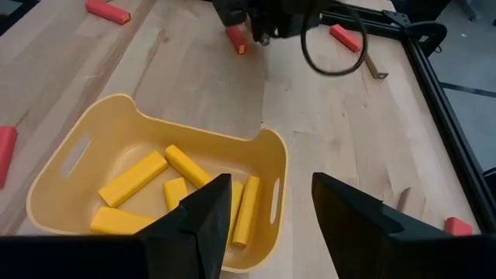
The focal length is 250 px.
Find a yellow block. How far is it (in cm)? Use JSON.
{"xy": [138, 175], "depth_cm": 27.4}
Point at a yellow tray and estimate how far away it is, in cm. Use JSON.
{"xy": [114, 135], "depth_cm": 27.8}
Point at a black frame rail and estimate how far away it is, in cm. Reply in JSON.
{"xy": [388, 24], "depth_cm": 55.6}
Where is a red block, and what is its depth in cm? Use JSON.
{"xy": [338, 32], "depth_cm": 51.2}
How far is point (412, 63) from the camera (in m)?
0.508
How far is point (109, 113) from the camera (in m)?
0.260
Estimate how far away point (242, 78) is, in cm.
41.1
